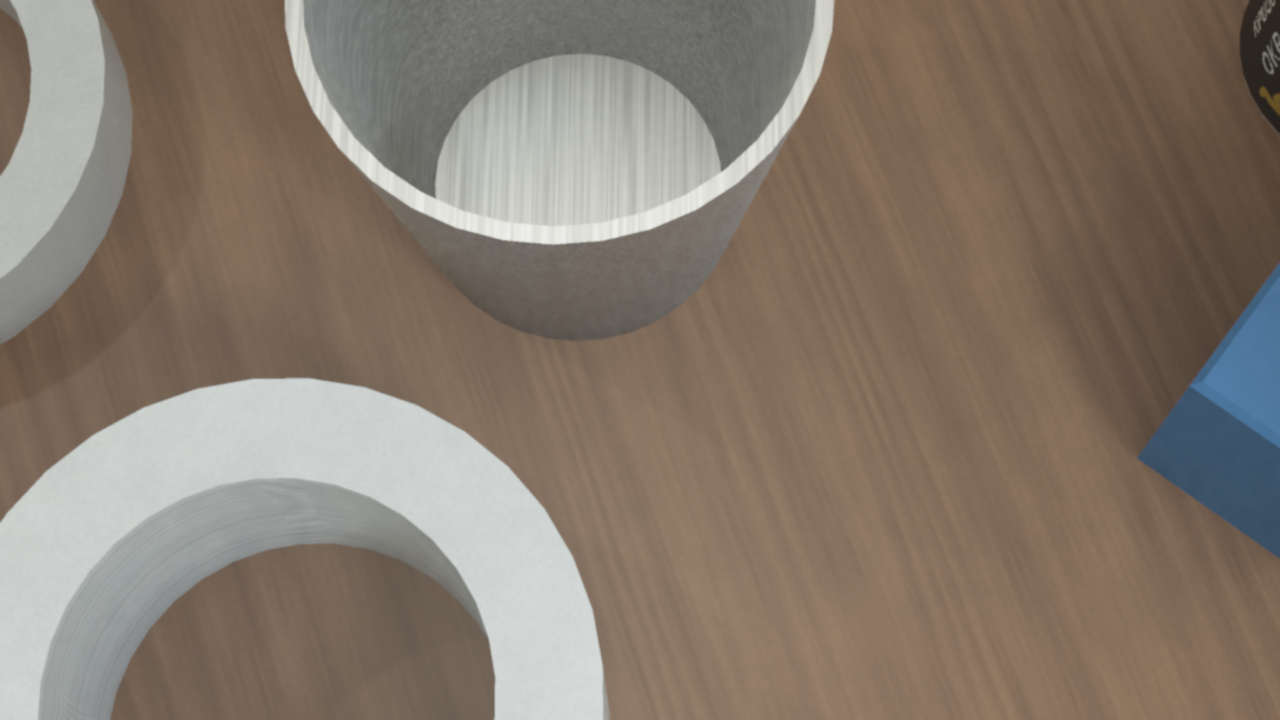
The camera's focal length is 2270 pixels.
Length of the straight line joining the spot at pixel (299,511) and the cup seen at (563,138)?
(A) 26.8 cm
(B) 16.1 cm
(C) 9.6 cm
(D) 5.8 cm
(C) 9.6 cm
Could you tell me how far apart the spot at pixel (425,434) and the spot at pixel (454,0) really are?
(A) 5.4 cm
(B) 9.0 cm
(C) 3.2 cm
(B) 9.0 cm
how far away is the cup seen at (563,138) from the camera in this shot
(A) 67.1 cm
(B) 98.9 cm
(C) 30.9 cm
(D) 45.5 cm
(D) 45.5 cm
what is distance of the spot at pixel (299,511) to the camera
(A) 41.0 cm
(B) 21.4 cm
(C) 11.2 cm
(A) 41.0 cm
